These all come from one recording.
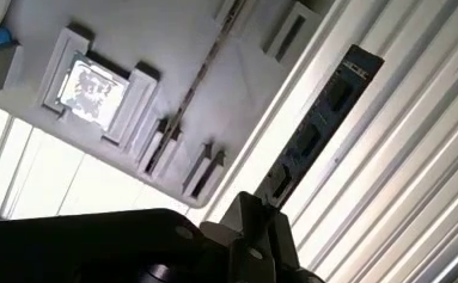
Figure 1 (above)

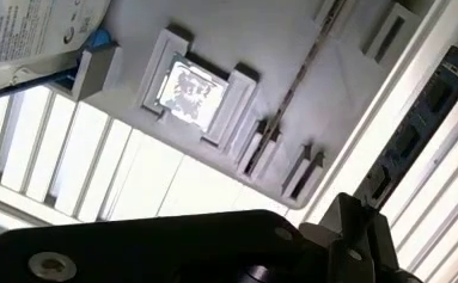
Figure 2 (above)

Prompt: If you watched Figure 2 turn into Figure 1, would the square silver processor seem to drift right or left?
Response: Left.

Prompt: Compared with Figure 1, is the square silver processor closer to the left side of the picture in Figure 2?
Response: No.

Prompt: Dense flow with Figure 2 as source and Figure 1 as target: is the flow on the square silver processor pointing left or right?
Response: Left.

